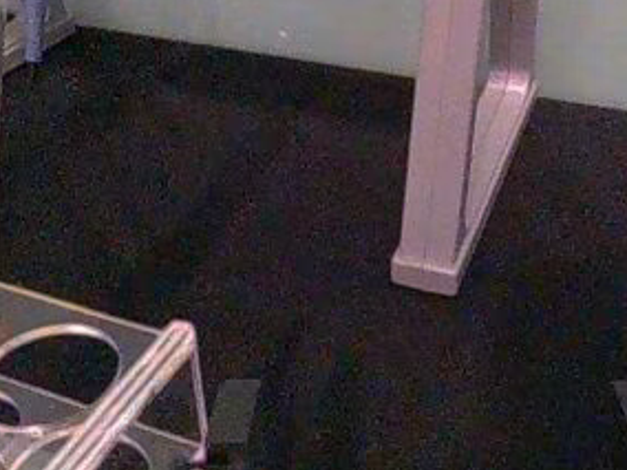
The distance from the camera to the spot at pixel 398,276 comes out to 327 mm.
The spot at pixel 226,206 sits 374 mm from the camera.
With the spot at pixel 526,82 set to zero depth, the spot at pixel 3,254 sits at -59 mm.
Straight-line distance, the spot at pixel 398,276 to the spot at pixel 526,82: 143 mm.
